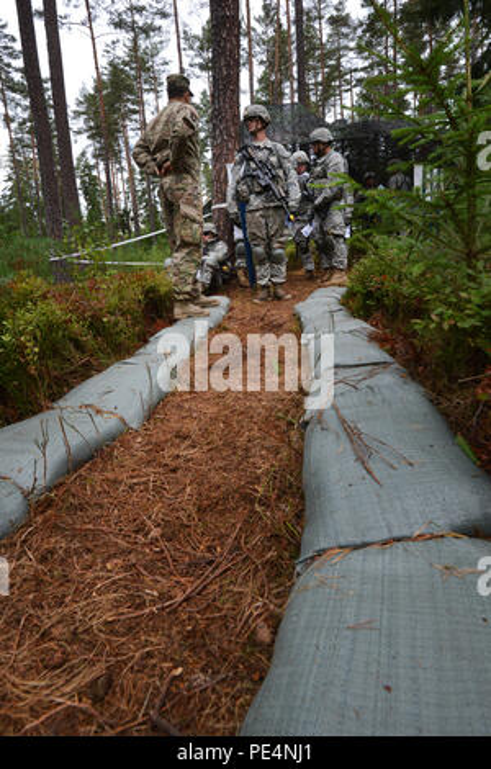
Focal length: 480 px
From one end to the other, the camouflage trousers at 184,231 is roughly 0.98 meters.
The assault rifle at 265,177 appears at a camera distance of 4.20 meters.
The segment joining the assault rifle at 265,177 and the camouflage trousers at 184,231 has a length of 1.05 meters.
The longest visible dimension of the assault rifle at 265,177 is 0.79 meters.
